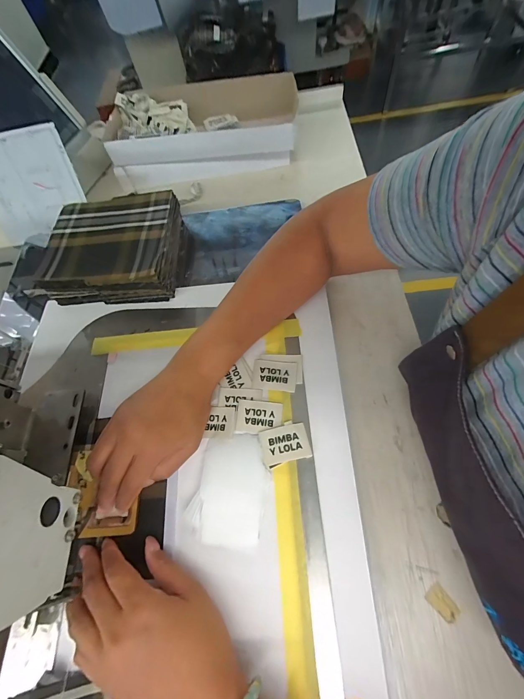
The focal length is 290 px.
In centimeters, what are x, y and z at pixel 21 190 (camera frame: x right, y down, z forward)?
(-37.4, -24.7, 45.8)

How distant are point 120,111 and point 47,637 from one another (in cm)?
72.9

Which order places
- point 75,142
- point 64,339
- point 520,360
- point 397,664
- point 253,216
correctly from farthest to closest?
point 75,142 → point 253,216 → point 64,339 → point 397,664 → point 520,360

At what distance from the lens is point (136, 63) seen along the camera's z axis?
199.0cm

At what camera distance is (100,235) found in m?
0.393

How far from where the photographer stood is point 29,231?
1.598 feet

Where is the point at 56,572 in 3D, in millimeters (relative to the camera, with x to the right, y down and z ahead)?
(-141, 152, 201)

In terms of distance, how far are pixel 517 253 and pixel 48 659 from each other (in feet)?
1.570

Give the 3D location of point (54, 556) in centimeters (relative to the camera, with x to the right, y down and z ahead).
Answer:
(-14.2, 14.1, 20.1)

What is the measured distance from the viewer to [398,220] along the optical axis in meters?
0.250

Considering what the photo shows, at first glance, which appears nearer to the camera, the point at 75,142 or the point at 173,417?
the point at 173,417

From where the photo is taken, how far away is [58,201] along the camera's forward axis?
0.467m

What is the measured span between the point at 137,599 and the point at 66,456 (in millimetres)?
166

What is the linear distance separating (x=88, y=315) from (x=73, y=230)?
119 mm

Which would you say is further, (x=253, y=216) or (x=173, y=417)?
(x=253, y=216)

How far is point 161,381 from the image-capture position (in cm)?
28.9

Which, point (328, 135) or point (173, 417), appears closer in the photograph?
point (173, 417)

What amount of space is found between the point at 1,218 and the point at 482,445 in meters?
0.715

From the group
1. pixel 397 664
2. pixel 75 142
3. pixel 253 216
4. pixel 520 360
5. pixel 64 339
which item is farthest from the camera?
pixel 75 142

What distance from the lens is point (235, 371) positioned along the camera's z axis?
34.1cm

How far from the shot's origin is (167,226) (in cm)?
38.8

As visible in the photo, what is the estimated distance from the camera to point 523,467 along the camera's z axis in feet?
0.630

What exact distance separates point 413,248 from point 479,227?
0.060 m
